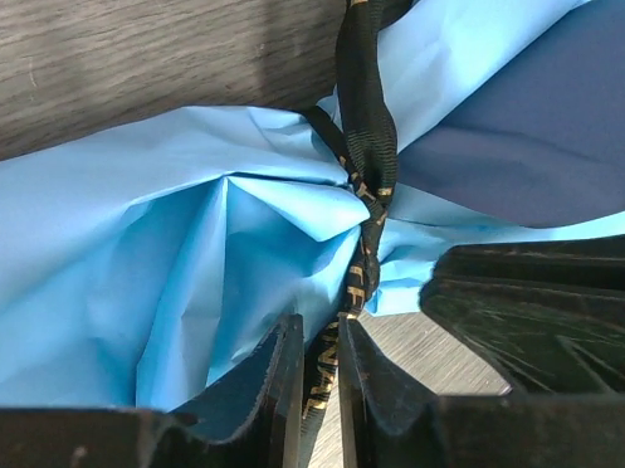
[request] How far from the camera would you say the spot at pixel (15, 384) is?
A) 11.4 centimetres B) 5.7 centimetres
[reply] A
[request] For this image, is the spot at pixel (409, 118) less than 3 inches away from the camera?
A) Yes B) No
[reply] B
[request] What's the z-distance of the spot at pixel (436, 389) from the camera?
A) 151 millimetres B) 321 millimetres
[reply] B
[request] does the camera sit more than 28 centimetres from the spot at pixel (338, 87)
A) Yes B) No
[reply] B
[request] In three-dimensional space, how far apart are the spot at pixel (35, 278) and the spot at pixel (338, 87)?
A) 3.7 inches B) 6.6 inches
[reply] A
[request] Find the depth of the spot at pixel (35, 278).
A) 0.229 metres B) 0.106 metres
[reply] B
